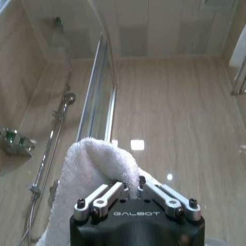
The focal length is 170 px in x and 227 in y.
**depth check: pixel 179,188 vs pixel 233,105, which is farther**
pixel 233,105

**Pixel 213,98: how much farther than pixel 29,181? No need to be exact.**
0.2 metres

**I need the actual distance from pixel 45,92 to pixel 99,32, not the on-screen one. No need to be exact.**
0.7 metres

